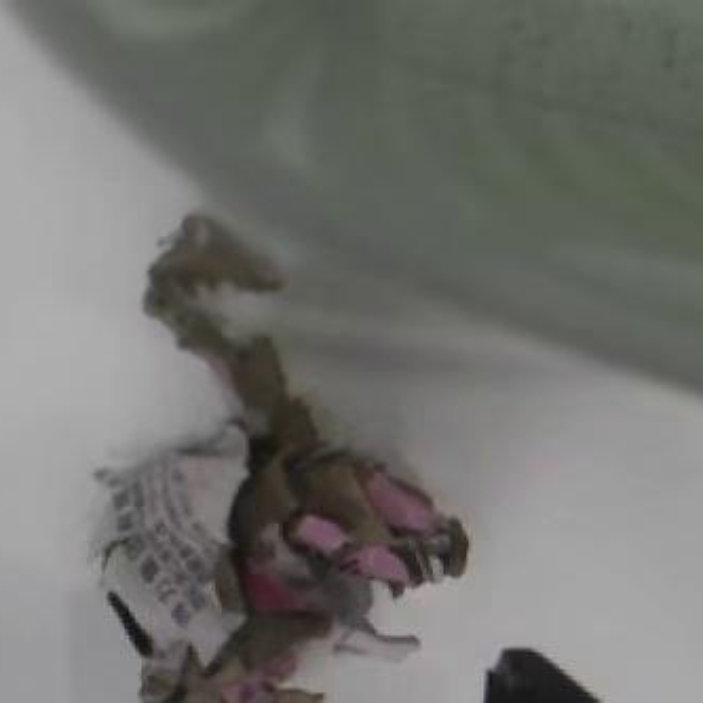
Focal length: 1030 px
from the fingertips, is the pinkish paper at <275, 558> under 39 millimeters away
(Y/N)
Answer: Y
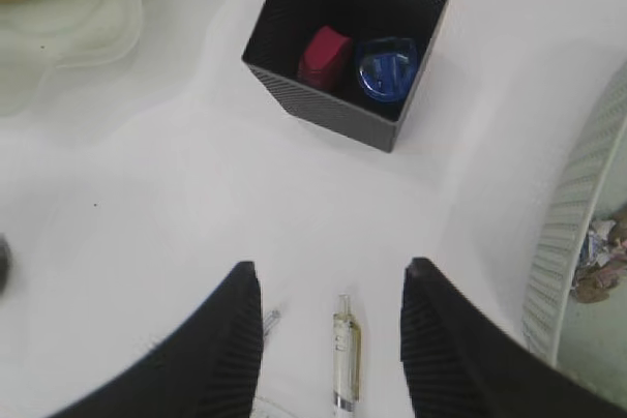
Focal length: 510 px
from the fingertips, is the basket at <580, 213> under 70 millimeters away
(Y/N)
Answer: N
